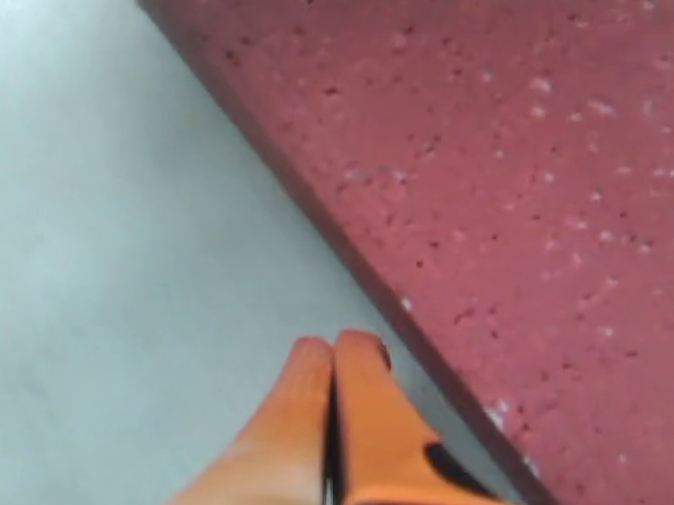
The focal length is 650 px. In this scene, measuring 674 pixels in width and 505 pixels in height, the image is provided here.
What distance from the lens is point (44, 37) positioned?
161 millimetres

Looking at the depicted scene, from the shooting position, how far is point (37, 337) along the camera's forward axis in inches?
6.03

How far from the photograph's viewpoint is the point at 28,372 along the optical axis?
152mm

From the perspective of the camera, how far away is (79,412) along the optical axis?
152 millimetres

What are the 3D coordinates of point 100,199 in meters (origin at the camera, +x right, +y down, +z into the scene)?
(-0.057, -0.013, 0.157)

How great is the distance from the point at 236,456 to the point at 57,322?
92 mm

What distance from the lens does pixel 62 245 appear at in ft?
0.511

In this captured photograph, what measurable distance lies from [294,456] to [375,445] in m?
0.010

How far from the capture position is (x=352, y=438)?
0.273ft

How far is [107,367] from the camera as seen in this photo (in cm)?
15.3

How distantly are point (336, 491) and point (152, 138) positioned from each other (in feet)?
0.320

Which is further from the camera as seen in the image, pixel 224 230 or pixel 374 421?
pixel 224 230

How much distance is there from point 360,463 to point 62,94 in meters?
0.126

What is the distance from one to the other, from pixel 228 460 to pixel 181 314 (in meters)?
0.082

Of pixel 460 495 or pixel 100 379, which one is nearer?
pixel 460 495

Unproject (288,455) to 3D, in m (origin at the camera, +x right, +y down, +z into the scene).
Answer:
(-0.006, 0.024, 0.078)

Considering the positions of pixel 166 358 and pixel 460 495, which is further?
pixel 166 358

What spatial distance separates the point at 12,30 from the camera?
161 mm

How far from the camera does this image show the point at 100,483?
0.151 m

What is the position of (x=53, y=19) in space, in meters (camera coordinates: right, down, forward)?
(-0.071, -0.059, 0.162)

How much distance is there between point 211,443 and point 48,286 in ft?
0.174
